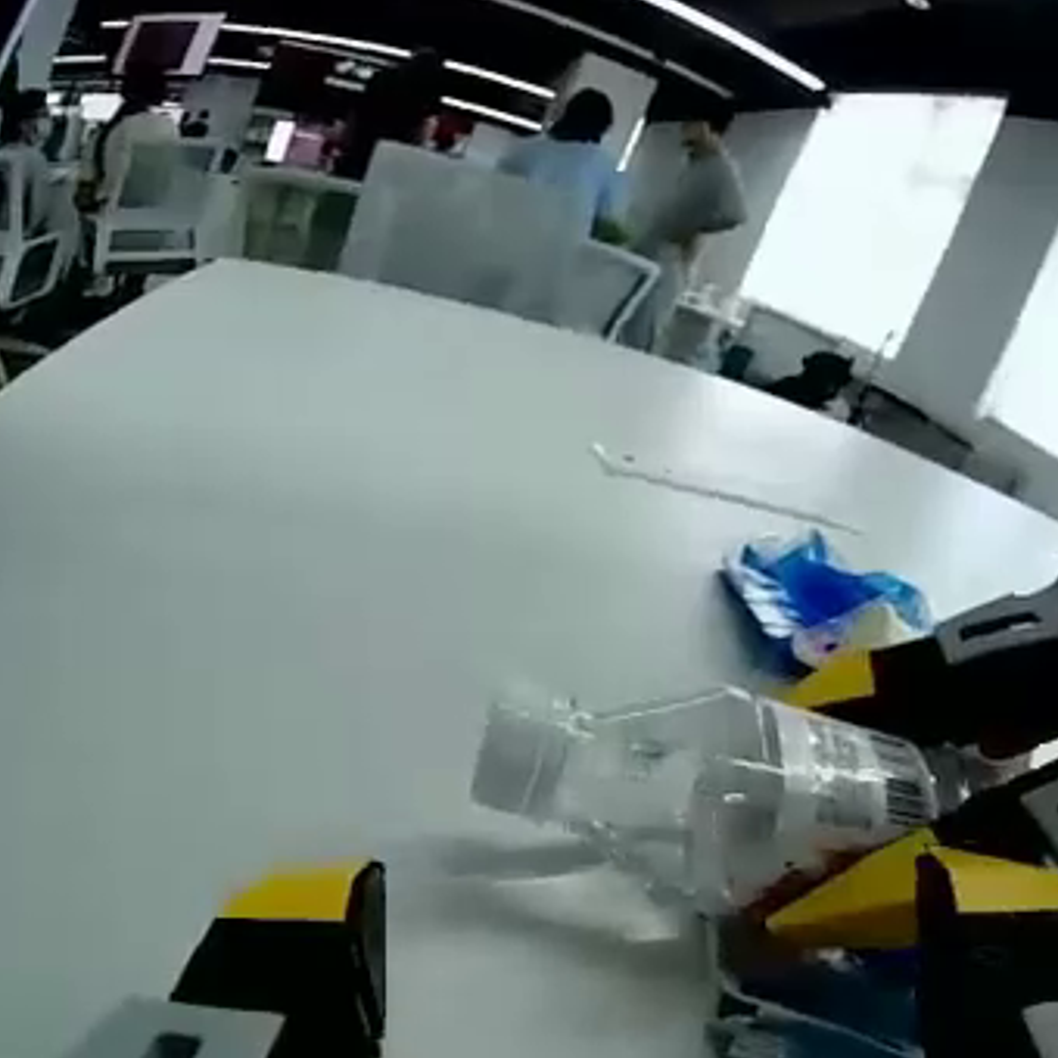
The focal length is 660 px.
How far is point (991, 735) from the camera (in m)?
0.180
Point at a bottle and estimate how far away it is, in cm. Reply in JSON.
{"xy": [723, 788], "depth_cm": 14.6}
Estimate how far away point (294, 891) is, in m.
0.088
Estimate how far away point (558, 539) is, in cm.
35.4
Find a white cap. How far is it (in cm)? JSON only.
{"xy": [527, 732], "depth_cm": 14.8}
